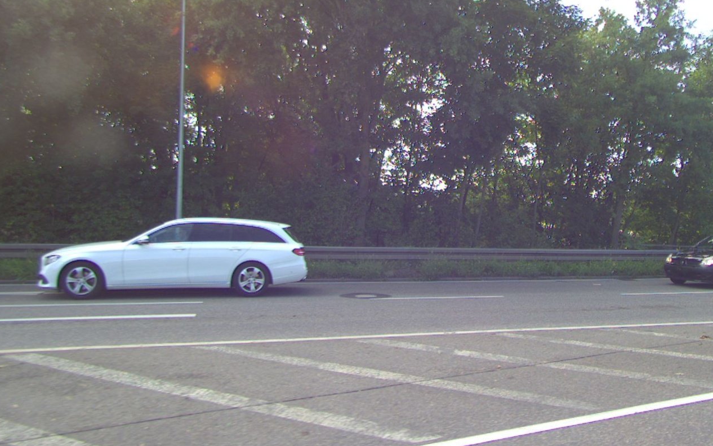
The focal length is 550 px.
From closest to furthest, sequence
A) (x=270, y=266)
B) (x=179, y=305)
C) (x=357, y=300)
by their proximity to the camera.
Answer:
1. (x=179, y=305)
2. (x=357, y=300)
3. (x=270, y=266)

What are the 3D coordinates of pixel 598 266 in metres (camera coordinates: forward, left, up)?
(16.14, -7.27, -1.24)

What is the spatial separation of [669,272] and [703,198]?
11729 millimetres

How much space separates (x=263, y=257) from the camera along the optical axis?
1097 cm

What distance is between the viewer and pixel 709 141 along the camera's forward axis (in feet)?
63.5

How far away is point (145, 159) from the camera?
17.6 metres

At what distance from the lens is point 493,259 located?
15421 mm

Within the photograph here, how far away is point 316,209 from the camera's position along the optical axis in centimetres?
1884

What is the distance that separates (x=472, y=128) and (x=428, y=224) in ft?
13.7

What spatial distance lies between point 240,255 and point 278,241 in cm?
77

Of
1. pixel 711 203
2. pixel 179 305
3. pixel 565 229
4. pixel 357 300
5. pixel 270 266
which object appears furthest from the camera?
pixel 711 203

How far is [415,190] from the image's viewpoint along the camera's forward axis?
69.4 ft

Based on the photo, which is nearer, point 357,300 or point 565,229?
point 357,300

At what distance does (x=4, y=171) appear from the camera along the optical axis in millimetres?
18830

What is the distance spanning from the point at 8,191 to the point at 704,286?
20.4 metres

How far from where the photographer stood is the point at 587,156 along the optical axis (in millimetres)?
22711

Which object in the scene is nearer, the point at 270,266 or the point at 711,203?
the point at 270,266

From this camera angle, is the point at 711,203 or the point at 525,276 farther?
the point at 711,203

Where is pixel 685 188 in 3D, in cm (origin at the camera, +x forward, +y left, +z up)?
(2450, -1515, 153)

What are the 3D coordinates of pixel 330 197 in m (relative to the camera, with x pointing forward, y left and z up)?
(18.42, 0.85, 0.83)

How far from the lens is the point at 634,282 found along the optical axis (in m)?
13.5

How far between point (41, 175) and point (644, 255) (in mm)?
18419

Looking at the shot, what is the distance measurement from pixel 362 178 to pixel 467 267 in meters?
5.15
